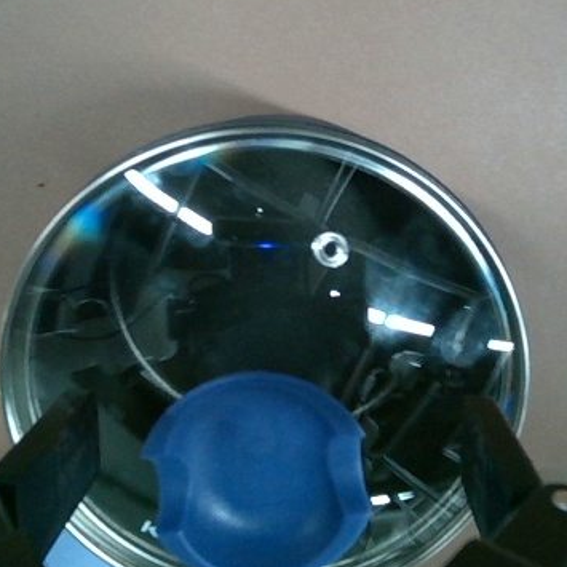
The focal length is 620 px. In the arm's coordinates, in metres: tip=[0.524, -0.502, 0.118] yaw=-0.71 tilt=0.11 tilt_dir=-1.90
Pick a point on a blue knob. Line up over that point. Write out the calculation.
Blue knob: at (259, 468)
Where the gripper would land: (280, 430)
Offset right in the image ≈ -0.005 m
Offset up in the image ≈ -0.007 m
Image right, in the arm's axes = (cos(yaw), sin(yaw)) = (cos(-0.71), sin(-0.71)) = (0.758, -0.652)
Image up, in the arm's axes = (-sin(yaw), cos(yaw)) = (0.652, 0.758)
Move = offset right × image right + offset up × image up = -0.005 × (0.758, -0.652) + (-0.007) × (0.652, 0.758) = (-0.008, -0.002) m
Target = tip + move = (0.524, -0.502) + (-0.008, -0.002) = (0.516, -0.504) m
Distance to move = √((-0.008)² + (-0.002)²) = 0.008 m
Already lined up (within 0.02 m)? 0.008 < 0.02, so yes
